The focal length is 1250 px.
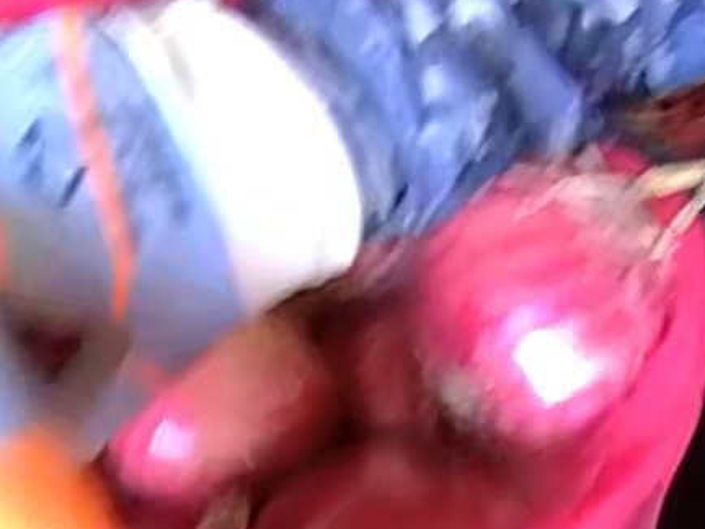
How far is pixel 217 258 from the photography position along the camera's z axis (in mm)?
303

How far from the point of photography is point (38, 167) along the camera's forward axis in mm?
274

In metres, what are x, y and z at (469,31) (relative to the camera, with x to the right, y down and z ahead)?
(0.031, -0.062, 0.332)

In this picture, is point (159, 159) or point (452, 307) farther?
point (452, 307)

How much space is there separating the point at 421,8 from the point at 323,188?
0.056m

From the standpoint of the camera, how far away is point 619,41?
0.375 m

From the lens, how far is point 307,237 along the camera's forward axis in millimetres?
317

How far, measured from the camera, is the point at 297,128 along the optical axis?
0.311 meters

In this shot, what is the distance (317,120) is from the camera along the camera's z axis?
31.3 centimetres

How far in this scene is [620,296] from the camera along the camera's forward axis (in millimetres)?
315

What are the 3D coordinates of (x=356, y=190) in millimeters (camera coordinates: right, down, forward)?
(1, -19, 319)

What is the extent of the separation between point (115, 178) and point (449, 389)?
106 millimetres

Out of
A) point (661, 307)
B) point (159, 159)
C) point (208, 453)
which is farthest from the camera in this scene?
point (208, 453)

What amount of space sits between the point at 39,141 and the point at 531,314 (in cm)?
12.5

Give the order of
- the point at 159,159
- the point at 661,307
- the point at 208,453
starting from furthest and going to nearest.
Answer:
the point at 208,453 > the point at 661,307 > the point at 159,159

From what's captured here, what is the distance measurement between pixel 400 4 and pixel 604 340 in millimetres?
102

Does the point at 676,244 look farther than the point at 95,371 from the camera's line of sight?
Yes

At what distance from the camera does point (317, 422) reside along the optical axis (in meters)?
0.364

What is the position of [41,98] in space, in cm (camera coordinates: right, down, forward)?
(-7.1, -3.8, 28.2)

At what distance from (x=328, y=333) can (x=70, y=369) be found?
12.4 centimetres

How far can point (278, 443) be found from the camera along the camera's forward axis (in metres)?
0.358

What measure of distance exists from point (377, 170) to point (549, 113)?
0.180 ft

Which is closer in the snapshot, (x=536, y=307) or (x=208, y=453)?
(x=536, y=307)
